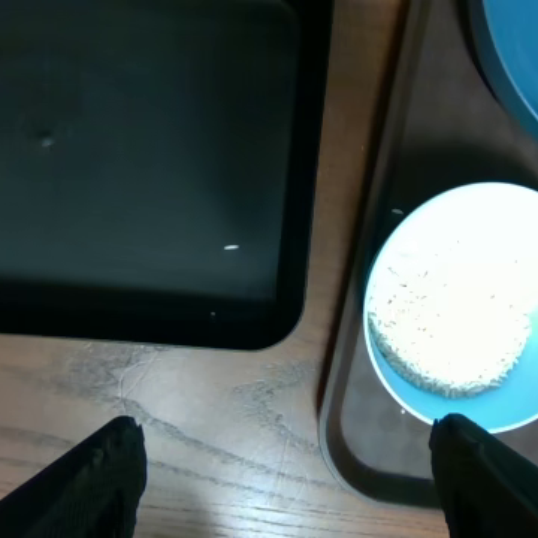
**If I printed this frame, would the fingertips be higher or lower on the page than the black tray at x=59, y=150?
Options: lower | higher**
lower

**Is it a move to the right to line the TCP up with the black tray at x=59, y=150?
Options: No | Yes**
No

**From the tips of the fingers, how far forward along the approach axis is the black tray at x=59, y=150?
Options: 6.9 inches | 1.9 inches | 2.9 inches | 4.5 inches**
6.9 inches

